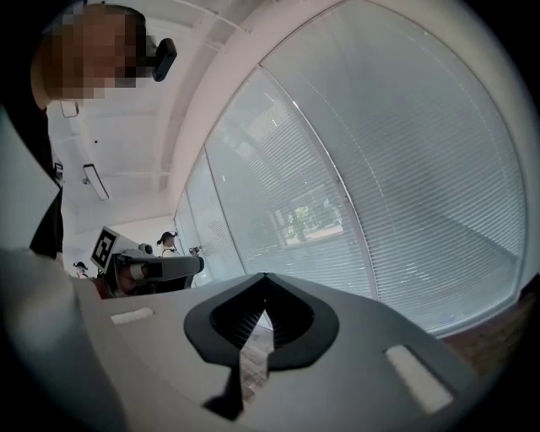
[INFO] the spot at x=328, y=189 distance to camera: 63.6 cm
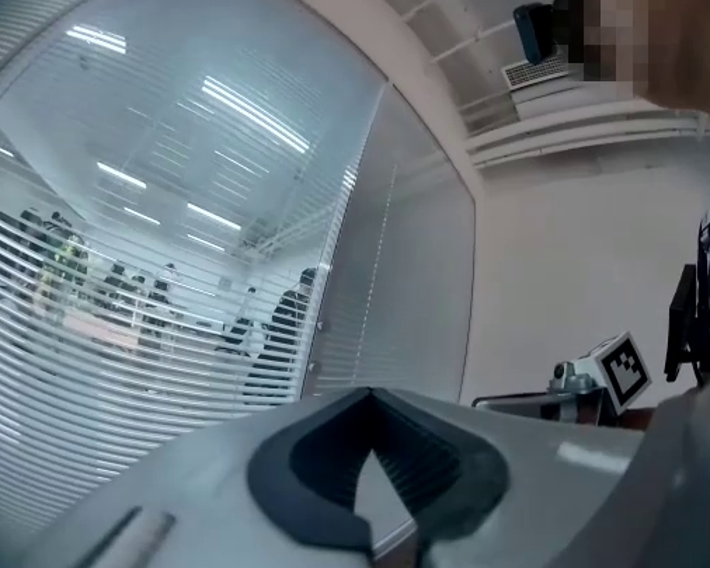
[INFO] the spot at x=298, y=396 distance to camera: 48.6 cm
